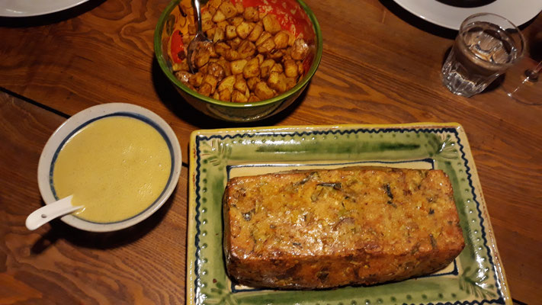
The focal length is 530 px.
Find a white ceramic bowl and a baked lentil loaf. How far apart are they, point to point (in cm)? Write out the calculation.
White ceramic bowl: at (84, 121), depth ≈ 54.8 cm
Baked lentil loaf: at (338, 226), depth ≈ 52.4 cm
Difference in the image plane ≈ 27.9 cm
Depth difference = 54.8 − 52.4 = 2.4 cm
Distance = √(difference in the image plane² + depth difference²) = √(27.9² + 2.4²) = 28.0 cm
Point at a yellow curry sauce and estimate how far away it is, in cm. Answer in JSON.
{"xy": [112, 168], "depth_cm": 54.6}
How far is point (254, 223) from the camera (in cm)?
52.3
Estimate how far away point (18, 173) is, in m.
0.595
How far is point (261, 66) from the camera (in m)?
0.607
